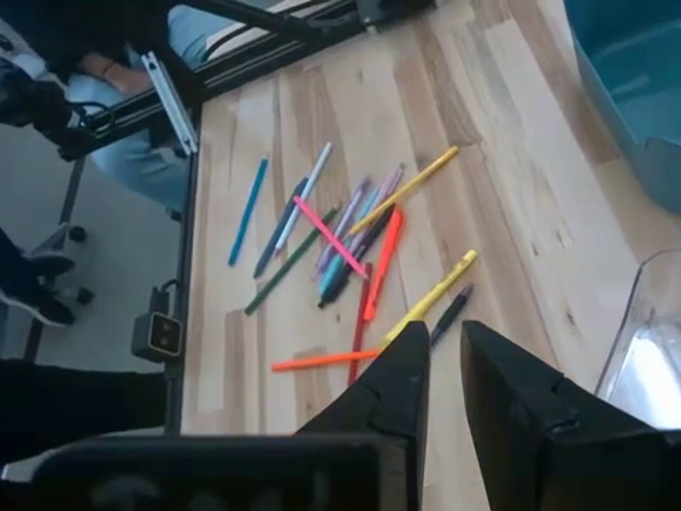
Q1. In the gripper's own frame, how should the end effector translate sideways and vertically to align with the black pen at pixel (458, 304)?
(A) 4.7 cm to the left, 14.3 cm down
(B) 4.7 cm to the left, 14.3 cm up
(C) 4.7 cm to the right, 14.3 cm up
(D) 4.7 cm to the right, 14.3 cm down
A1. D

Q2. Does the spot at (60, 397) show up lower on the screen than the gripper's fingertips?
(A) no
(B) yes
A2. B

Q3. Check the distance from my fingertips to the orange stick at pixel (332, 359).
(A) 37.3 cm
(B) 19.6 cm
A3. A

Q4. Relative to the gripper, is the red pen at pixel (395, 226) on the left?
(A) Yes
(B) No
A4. A

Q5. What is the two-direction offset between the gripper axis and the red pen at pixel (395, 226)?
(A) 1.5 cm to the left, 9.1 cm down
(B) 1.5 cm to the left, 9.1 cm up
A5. A

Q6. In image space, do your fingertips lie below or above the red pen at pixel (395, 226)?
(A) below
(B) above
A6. A

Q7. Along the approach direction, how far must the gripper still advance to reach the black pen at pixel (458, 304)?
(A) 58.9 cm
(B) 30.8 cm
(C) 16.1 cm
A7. B

